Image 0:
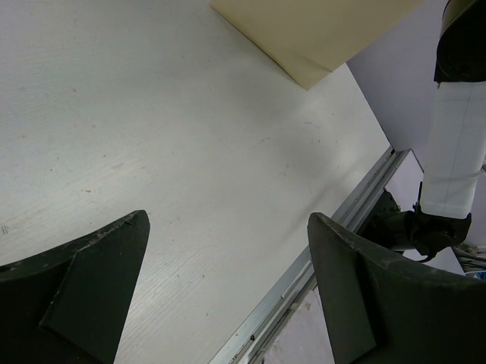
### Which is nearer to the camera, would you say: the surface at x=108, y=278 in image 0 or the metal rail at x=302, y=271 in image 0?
The surface at x=108, y=278 in image 0.

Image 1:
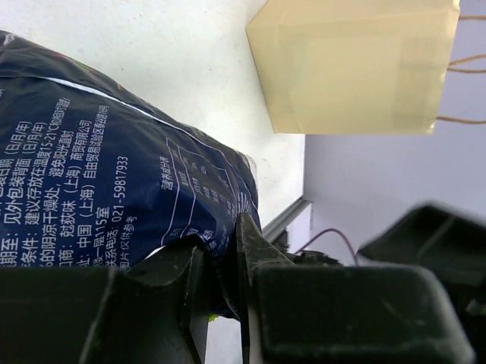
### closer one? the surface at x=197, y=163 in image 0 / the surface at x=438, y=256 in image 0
The surface at x=197, y=163 in image 0.

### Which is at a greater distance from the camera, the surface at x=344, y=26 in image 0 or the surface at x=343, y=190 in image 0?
The surface at x=343, y=190 in image 0.

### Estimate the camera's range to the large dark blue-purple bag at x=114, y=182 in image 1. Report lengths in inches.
4 inches.

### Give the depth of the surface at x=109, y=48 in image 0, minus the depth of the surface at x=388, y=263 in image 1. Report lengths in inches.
5 inches.

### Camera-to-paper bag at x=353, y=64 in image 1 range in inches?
16 inches.

